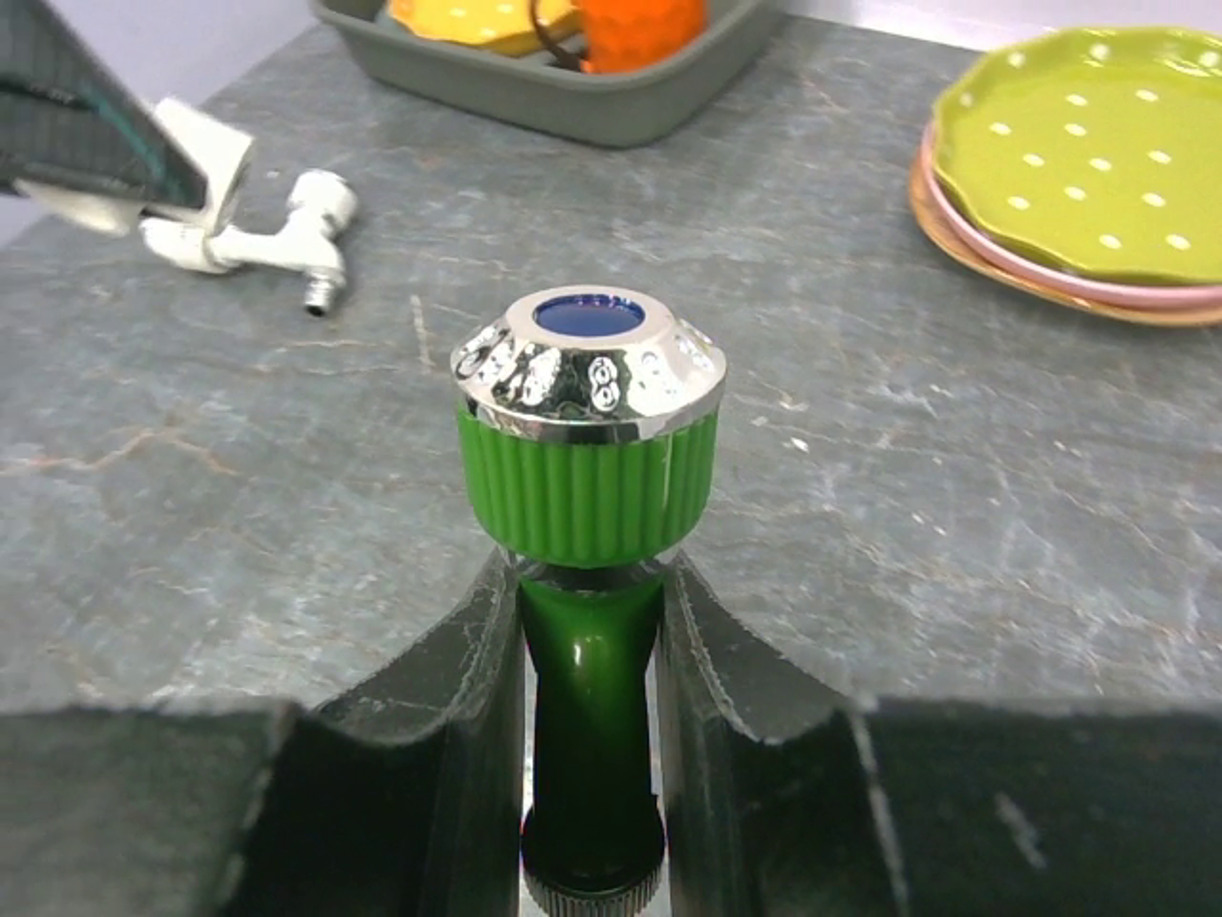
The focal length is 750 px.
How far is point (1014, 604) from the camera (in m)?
0.306
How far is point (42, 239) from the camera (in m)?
0.563
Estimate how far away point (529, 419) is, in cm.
9.2
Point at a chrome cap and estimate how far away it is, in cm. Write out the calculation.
Location: (583, 363)
Edge pixels: (451, 363), (724, 363)
Apparent size = 724 - 451 = 273 px
True size ≈ 3.7 cm
Distance from the camera = focal length × true size / apparent size = 750 × 3.7 / 273 = 10.2 cm
